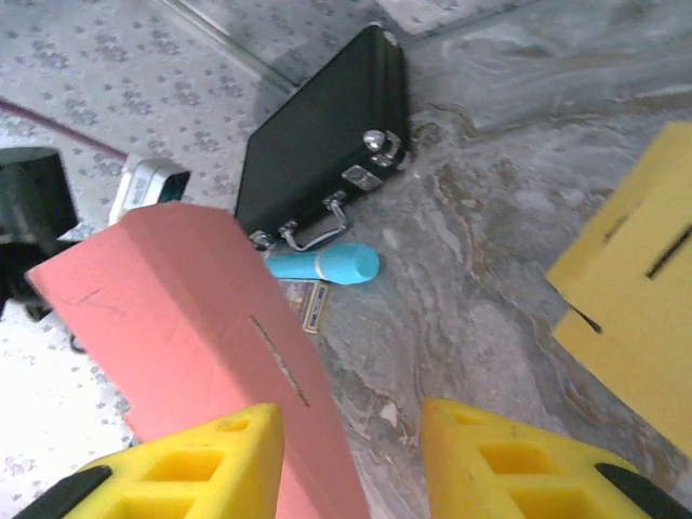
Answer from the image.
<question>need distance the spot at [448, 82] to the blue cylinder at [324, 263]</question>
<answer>24.7 centimeters</answer>
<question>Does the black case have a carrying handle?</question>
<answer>Yes, the black case has a carrying handle.</answer>
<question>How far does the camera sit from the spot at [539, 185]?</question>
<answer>34.3 centimeters</answer>
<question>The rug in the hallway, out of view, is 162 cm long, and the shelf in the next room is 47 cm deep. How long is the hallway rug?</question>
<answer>The hallway rug is 162 cm long.</answer>
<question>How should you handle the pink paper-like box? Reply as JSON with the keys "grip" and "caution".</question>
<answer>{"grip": "light pinch on the sides", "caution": "avoid squeezing hard, as it could crush or tear"}</answer>
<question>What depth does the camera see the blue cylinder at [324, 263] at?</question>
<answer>45.7 centimeters</answer>
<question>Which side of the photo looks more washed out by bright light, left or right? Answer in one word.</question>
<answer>Left</answer>
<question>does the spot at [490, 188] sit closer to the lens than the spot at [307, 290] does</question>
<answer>yep</answer>
